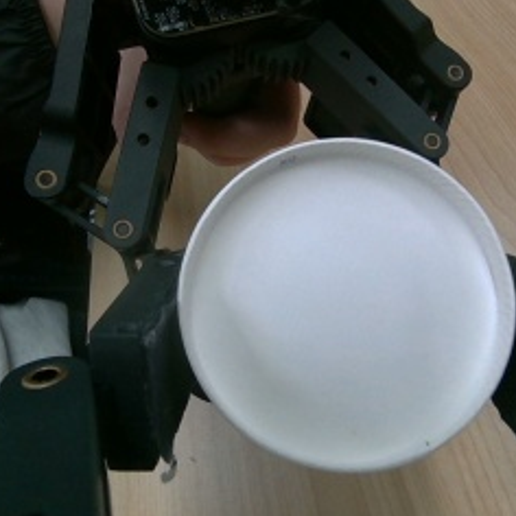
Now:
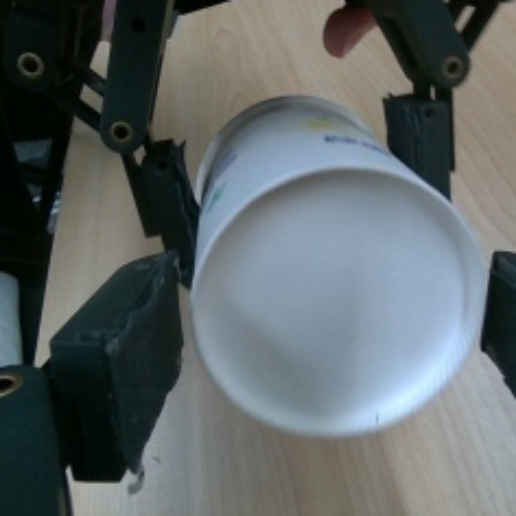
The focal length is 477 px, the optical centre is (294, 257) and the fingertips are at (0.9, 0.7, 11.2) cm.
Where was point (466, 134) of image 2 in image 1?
[457, 130]
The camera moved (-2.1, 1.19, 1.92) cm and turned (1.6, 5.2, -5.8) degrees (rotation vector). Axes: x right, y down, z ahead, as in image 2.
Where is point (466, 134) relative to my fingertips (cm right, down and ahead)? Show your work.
Match in image 1: (457, 130)
Lens distortion: small
Corrected for the turn = (457, 130) rotated by (-1.6, -5.2, 5.8) degrees = (420, 162)
Disparity in x = 420 − 466 = -46 px
Pixels from centre = 420 − 294 = 126 px
Depth = (focal length × move right − pixels from centre × move ahead) ÷ disparity = (477 × (-2.1) − 126 × 1.92) ÷ (-46) = (-1001.7 − 241.92) ÷ (-46) = -1243.62 ÷ (-46) = 27.0 cm
Right of the camera = (x − centre x) × depth ÷ focal length = (466 − 294) × 27.0 ÷ 477 = 9.7 cm
Down from the camera = (y − centre y) × depth ÷ focal length = (134 − 257) × 27.0 ÷ 477 = -7.0 cm
Offset = (right, down, depth) − fingertips = (9.7, -7.0, 27.0) − (0.9, 0.7, 11.2) = (8.8, -7.7, 15.8) cm
Is that point where the fingertips would close? no
